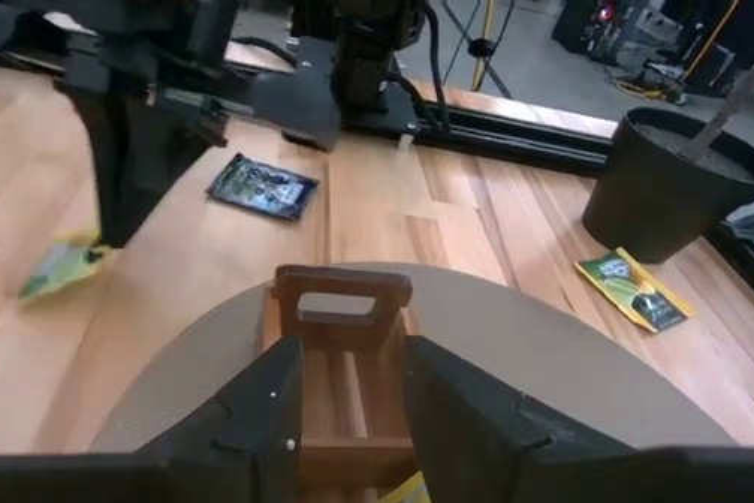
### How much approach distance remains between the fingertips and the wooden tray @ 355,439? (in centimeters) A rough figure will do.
Something like 6 centimeters.

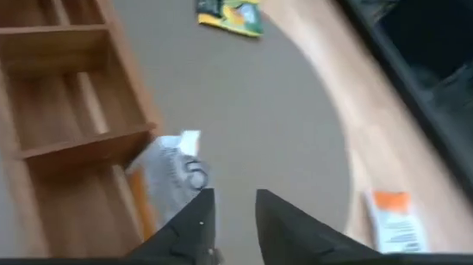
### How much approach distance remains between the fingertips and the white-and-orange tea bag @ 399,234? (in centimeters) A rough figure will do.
Something like 13 centimeters.

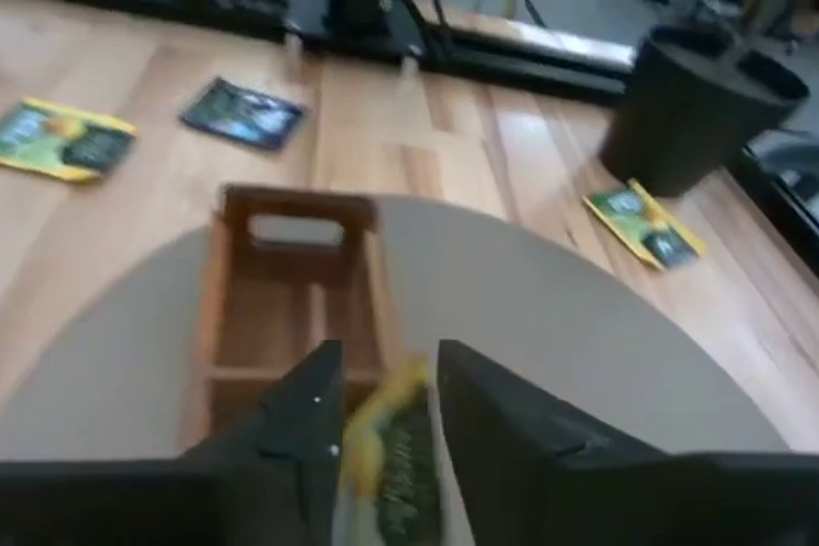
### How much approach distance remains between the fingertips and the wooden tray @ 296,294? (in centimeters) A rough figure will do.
Something like 14 centimeters.

